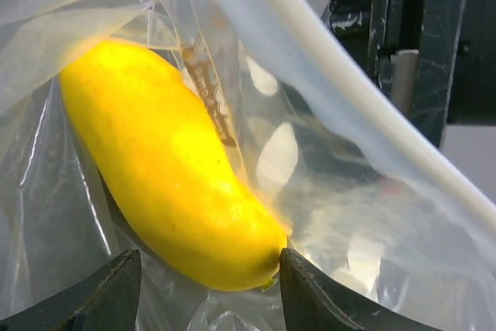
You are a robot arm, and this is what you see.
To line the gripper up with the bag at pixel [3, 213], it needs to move 85 millimeters left.
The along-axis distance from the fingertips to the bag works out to 17 millimeters.
